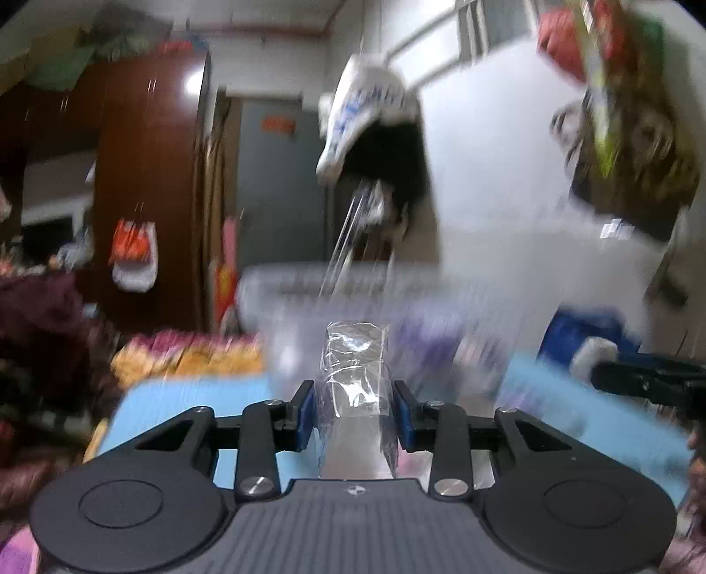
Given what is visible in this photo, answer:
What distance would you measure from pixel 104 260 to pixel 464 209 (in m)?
2.291

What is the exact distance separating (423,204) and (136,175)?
1927 millimetres

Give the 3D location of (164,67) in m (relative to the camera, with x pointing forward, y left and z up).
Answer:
(1.597, 1.383, 1.804)

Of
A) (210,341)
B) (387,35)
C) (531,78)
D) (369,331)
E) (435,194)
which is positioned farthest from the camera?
(387,35)

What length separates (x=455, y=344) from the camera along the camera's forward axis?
0.269m

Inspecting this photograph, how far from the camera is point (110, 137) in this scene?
1.610 meters

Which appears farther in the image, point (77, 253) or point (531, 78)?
point (77, 253)

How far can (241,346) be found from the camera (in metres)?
1.168

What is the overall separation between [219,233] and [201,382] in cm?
237.5

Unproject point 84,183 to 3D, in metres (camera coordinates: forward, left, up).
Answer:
(1.932, 2.291, 1.114)

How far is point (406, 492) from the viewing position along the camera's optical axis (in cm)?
6.3

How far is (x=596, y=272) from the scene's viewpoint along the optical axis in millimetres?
672

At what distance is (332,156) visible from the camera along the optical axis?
1.146 m

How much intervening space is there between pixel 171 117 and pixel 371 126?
1.589 metres

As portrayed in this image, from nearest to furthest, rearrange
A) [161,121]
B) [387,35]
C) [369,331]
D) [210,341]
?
[369,331]
[210,341]
[387,35]
[161,121]

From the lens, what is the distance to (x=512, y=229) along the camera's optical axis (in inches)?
37.18

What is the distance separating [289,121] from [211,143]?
26.79 inches

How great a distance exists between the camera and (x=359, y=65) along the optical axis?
110.7 cm

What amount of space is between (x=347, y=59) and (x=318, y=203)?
127.3 centimetres

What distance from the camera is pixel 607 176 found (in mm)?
427

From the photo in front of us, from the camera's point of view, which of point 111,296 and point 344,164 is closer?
point 344,164

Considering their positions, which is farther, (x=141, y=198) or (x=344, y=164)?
(x=141, y=198)

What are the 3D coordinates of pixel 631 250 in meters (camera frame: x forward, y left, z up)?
(0.567, -0.670, 0.152)
